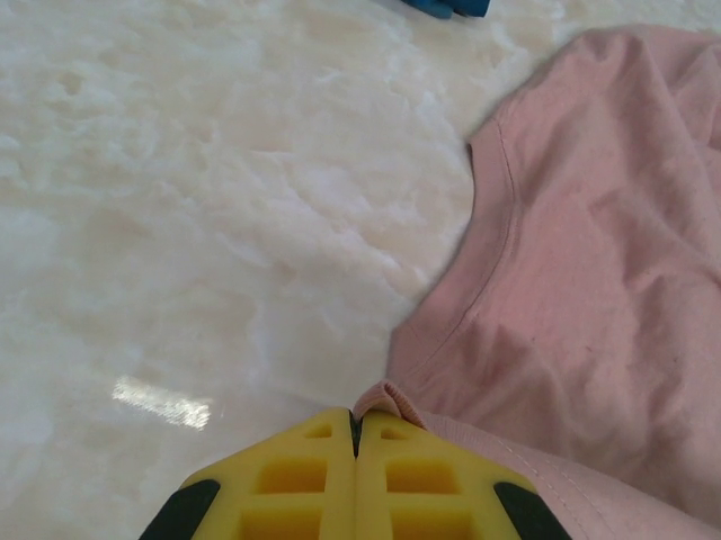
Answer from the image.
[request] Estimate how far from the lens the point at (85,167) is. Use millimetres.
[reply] about 214 millimetres
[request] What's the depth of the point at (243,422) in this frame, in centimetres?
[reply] about 19.5 centimetres
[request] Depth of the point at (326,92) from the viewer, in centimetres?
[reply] about 25.9 centimetres
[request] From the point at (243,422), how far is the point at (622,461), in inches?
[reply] about 7.6 inches
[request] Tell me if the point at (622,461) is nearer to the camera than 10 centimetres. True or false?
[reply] false
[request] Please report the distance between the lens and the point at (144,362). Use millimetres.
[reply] about 193 millimetres
